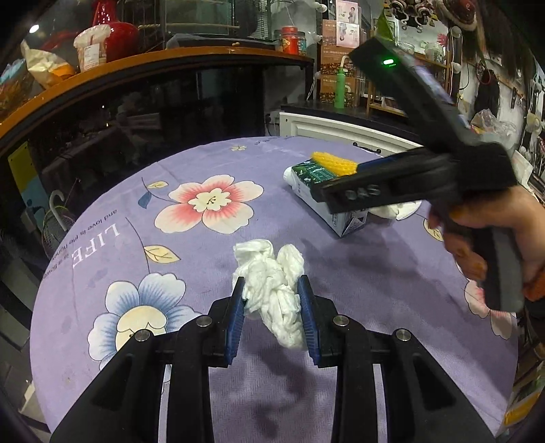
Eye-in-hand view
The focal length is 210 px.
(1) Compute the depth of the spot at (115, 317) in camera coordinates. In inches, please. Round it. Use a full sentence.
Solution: Seen from the camera, the spot at (115, 317) lies at a depth of 6 in.
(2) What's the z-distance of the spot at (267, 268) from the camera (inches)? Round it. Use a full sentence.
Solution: Looking through the camera, the spot at (267, 268) is about 5 in away.
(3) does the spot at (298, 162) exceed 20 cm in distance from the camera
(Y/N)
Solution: Y
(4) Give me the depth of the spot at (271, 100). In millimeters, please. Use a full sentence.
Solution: The spot at (271, 100) sits 1197 mm from the camera.
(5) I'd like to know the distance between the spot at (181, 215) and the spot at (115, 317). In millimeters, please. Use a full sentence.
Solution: Measured point to point, the spot at (181, 215) and the spot at (115, 317) are 167 mm apart.
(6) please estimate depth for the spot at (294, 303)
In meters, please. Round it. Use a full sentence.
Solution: The camera is separated from the spot at (294, 303) by 0.10 m.
